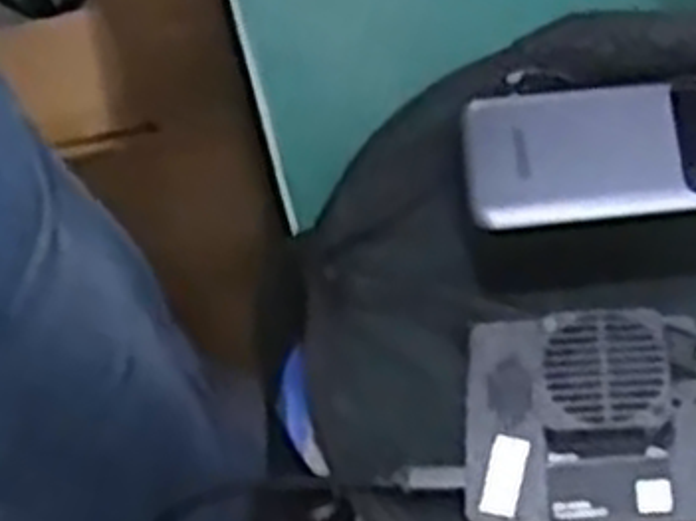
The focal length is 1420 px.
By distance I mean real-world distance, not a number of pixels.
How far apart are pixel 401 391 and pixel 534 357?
0.192 feet

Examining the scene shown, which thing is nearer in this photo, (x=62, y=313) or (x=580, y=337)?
(x=580, y=337)

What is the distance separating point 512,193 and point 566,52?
63mm

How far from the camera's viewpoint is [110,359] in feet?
2.214

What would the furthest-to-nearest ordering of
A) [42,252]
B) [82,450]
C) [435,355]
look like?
1. [82,450]
2. [42,252]
3. [435,355]

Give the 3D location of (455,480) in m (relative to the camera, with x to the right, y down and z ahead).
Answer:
(0.034, 0.070, 0.452)

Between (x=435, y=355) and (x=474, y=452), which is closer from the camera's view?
(x=474, y=452)

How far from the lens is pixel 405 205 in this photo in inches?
20.57

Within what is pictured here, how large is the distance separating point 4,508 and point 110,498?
0.067m

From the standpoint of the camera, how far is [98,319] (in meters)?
0.659

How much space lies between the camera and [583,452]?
0.443m

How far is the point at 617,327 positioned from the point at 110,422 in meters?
0.335

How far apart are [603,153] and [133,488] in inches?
14.33

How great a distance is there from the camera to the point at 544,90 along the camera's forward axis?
50.5 cm

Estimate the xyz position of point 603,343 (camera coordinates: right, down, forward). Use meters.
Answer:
(0.081, 0.026, 0.447)

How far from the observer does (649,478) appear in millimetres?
436

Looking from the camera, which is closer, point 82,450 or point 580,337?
point 580,337

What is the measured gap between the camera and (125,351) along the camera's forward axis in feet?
2.249

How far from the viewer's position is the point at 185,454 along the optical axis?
75.7cm

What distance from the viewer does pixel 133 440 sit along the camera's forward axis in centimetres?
73.2

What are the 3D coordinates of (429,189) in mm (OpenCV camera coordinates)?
(30, -26, 521)

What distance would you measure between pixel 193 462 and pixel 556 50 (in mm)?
352

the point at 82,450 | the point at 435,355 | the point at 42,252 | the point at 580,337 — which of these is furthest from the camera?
the point at 82,450
